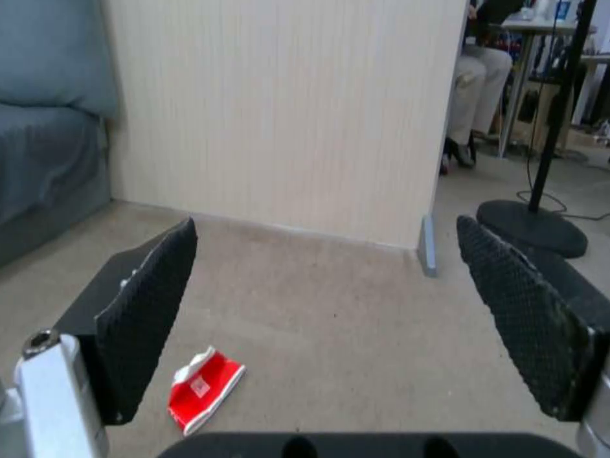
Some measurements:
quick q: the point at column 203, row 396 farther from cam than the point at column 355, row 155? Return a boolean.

false

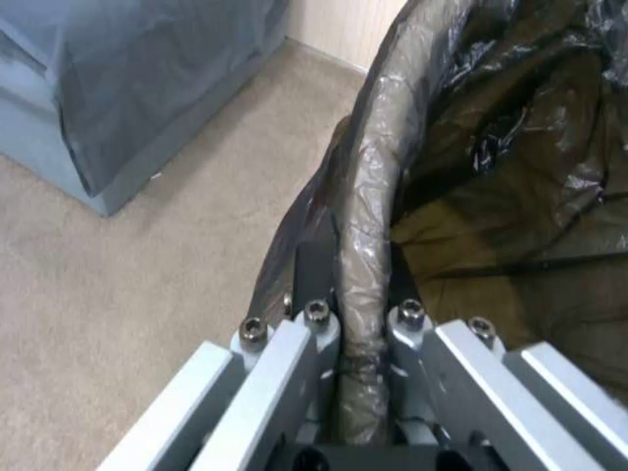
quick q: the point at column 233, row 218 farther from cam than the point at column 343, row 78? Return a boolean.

false

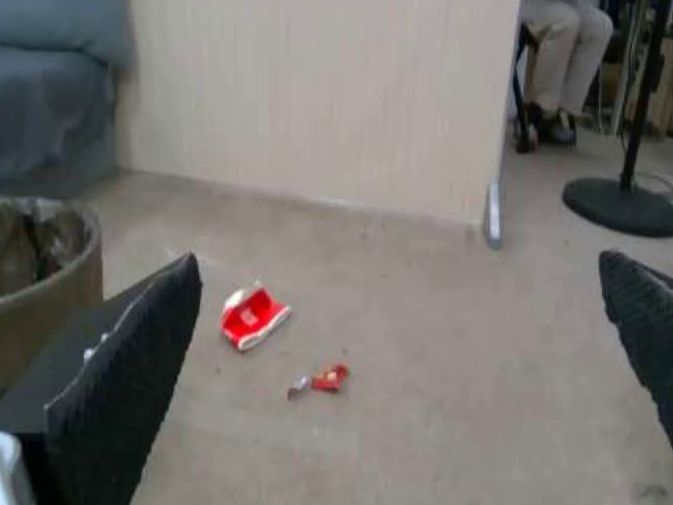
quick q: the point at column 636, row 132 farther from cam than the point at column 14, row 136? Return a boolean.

true

